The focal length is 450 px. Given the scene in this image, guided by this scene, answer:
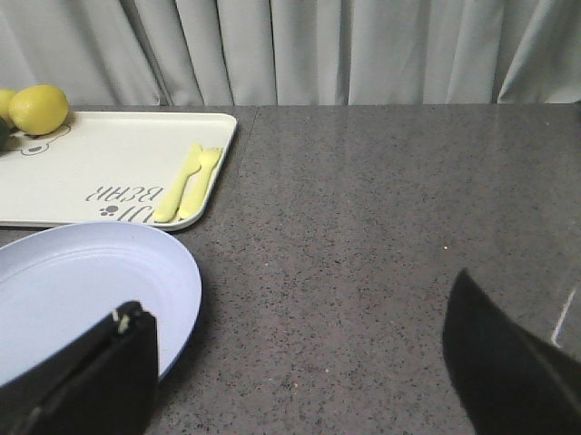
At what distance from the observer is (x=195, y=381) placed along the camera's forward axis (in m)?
0.331

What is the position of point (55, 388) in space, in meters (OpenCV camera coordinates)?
(-0.039, 0.030, 0.076)

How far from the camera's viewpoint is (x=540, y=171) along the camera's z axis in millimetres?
534

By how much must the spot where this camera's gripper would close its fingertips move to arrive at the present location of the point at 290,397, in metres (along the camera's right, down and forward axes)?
(-0.001, 0.103, 0.201)

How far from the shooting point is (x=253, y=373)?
33.4 centimetres

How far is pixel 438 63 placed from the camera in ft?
2.182

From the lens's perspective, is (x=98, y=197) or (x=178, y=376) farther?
(x=98, y=197)

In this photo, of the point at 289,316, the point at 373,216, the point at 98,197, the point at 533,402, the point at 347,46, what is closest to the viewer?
the point at 533,402

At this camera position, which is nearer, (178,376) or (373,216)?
(178,376)

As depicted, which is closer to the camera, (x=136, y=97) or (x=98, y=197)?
(x=98, y=197)

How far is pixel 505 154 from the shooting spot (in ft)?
1.869

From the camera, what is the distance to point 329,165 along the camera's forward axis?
1.855 ft

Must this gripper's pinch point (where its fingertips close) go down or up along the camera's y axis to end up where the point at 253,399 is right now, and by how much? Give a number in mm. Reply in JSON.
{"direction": "down", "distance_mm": 104}

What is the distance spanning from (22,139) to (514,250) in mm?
648

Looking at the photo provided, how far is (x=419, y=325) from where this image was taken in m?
0.362

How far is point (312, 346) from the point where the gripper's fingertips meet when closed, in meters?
0.247

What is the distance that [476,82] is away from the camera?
673mm

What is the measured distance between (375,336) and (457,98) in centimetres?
46.9

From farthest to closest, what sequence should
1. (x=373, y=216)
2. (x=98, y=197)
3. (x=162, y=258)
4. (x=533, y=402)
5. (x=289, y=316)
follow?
(x=98, y=197), (x=373, y=216), (x=162, y=258), (x=289, y=316), (x=533, y=402)

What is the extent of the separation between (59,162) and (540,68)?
69.3 cm

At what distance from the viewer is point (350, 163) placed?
567mm

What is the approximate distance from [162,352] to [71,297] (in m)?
0.119

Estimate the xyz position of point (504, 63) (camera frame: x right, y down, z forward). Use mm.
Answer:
(320, -211, 665)

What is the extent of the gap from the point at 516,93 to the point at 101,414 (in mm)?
746

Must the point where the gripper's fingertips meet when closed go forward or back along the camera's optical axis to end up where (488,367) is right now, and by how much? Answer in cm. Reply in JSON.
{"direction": "back", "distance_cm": 2.4}

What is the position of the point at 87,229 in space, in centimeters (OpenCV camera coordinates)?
(-19.4, 2.2, 43.7)

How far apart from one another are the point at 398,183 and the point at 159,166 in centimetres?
29.9
